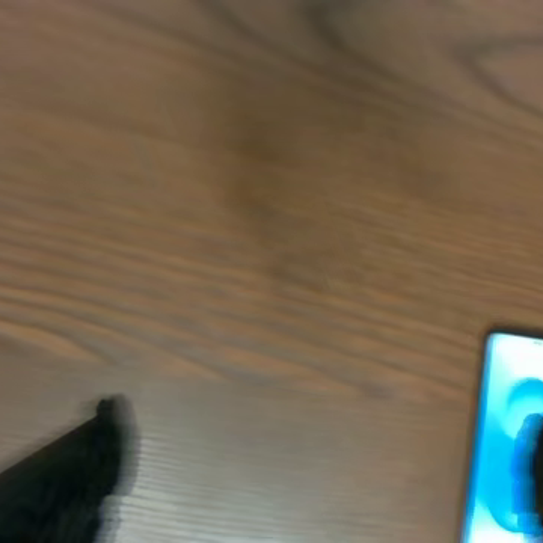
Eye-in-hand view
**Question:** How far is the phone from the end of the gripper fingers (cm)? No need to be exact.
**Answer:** About 28 cm from the phone.

